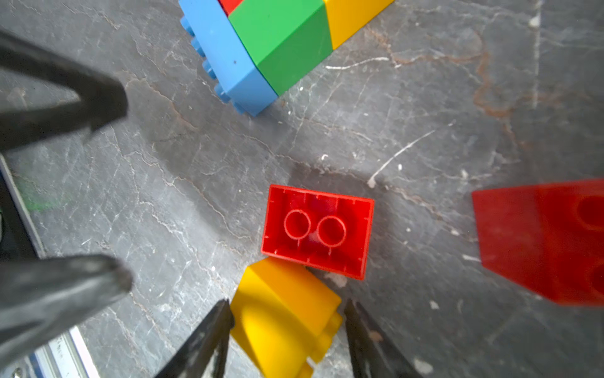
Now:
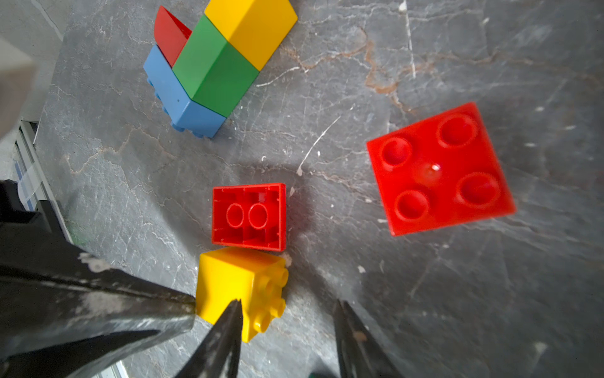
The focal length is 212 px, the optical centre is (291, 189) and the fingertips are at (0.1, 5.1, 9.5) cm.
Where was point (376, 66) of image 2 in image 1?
[489, 83]
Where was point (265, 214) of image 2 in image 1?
[341, 230]
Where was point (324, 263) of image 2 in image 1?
[388, 291]
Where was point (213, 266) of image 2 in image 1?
[269, 285]
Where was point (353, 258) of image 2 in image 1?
[426, 292]
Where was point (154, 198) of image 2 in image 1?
[159, 173]
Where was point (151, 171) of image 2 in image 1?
[157, 139]
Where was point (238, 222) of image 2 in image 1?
[300, 234]
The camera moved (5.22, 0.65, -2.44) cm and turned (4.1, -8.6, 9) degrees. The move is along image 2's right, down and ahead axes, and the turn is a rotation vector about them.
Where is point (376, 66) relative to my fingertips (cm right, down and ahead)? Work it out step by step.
Same point in image 1: (489, 83)
Lens distortion: small
Corrected for the turn = (489, 83) rotated by (-4.1, 8.6, -9) degrees = (526, 51)
Parallax in x = 526 - 376 = 150 px
Pixels from centre = 526 - 291 = 235 px
Depth = (focal length × move right - pixels from centre × move ahead) / parallax = (212 × 5.22 - 235 × (-2.44)) / 150 = (1106.64 - (-573.4)) / 150 = 1680.04 / 150 = 11.2 cm
Right of the camera ≈ 4.5 cm
Down from the camera ≈ -6.1 cm
Offset = (right, down, depth) - fingertips = (4.5, -6.1, 11.2) - (0.1, 5.1, 9.5) = (4.4, -11.2, 1.7) cm
Between the fingers? no
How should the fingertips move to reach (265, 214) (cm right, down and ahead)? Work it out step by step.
Same point in image 1: (341, 230)
Lens distortion: small
Corrected for the turn = (341, 230) rotated by (-4.1, 8.6, -9) degrees = (385, 237)
Parallax in x = 385 - 265 = 120 px
Pixels from centre = 385 - 291 = 94 px
Depth = (focal length × move right - pixels from centre × move ahead) / parallax = (212 × 5.22 - 94 × (-2.44)) / 120 = (1106.64 - (-229.36)) / 120 = 1336 / 120 = 11.1 cm
Right of the camera = (x - centre x) × depth / focal length = (265 - 291) × 11.1 / 212 = -1.4 cm
Down from the camera = (y - centre y) × depth / focal length = (214 - 189) × 11.1 / 212 = 1.3 cm
Offset = (right, down, depth) - fingertips = (-1.4, 1.3, 11.1) - (0.1, 5.1, 9.5) = (-1.5, -3.8, 1.6) cm
Between the fingers? no
